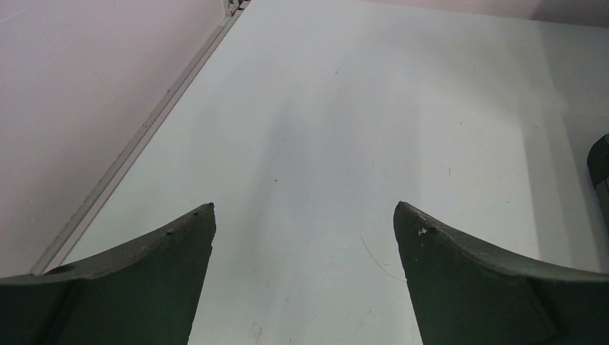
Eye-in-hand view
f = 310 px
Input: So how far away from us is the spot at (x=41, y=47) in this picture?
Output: ~262 mm
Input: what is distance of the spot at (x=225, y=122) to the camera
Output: ~329 mm
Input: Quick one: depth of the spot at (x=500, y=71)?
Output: ~360 mm
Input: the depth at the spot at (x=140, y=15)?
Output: ~354 mm
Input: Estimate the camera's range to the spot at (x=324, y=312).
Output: ~222 mm
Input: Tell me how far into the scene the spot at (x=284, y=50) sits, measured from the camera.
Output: ~396 mm
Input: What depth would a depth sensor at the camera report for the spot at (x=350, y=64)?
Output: ~376 mm
